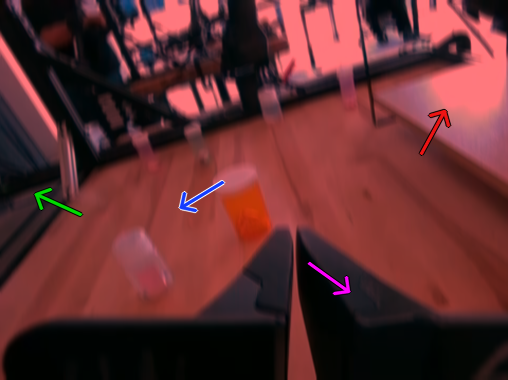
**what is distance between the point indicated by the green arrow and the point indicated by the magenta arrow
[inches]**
around 29.9in

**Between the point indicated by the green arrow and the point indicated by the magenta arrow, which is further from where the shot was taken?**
the point indicated by the green arrow

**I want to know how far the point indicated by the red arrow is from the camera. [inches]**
around 14.6in

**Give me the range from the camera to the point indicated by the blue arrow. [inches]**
around 18.3in

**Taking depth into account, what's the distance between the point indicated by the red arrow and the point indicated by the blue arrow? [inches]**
around 13.4in

